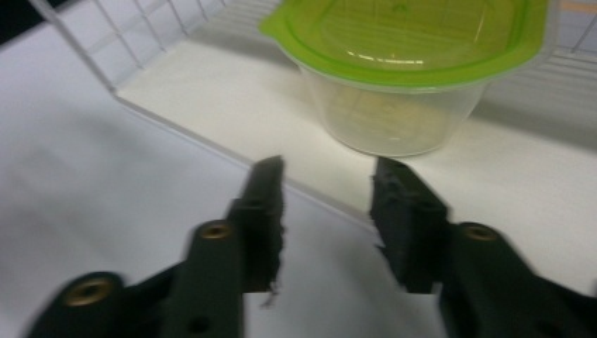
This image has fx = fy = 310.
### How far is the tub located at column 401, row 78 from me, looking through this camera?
Approx. 10.4 cm.

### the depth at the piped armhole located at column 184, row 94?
No piped armhole in this image.

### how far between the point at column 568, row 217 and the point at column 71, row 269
Approx. 23.7 cm.

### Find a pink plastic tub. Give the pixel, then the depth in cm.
Can't see any pink plastic tub.

